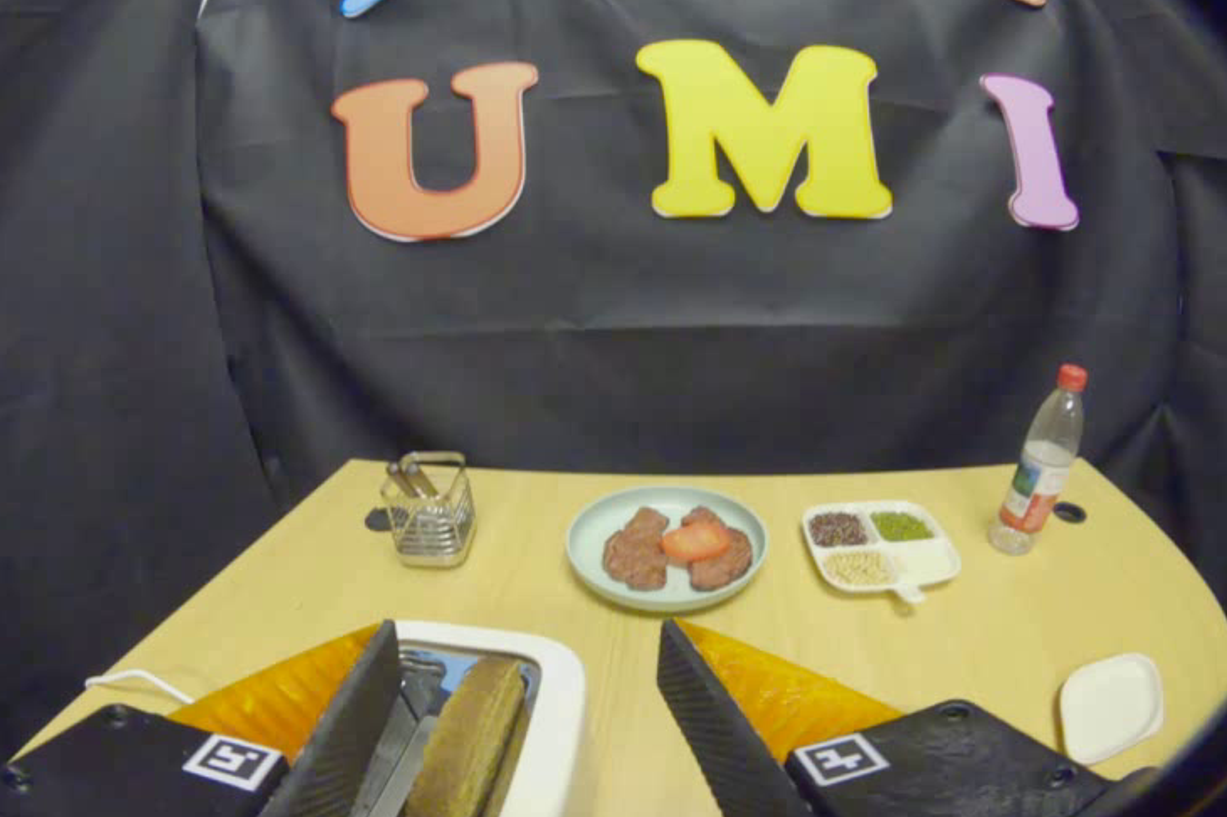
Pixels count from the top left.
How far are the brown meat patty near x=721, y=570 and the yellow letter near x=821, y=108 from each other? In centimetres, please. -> roughly 71.5 cm
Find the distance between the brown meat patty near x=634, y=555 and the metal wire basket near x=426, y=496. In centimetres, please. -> roughly 21.1 cm
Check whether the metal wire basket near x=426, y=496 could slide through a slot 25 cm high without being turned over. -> yes
